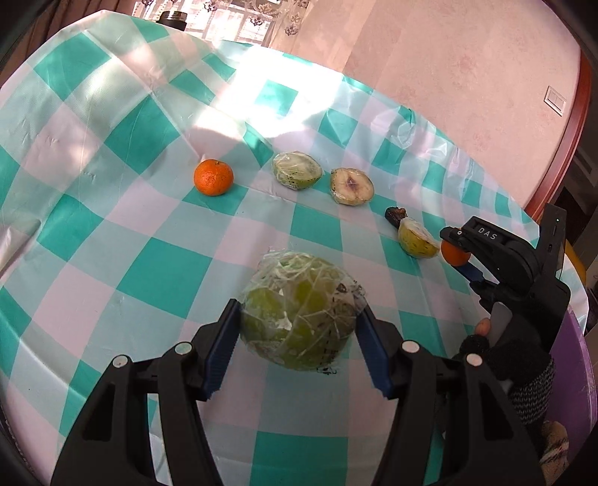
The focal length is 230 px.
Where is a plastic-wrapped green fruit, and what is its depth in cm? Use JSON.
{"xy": [302, 304], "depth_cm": 9.0}
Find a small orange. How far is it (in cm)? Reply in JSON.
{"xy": [212, 176], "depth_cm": 20.6}
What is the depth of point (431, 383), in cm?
5.4
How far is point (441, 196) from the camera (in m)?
0.39
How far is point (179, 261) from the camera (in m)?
0.15
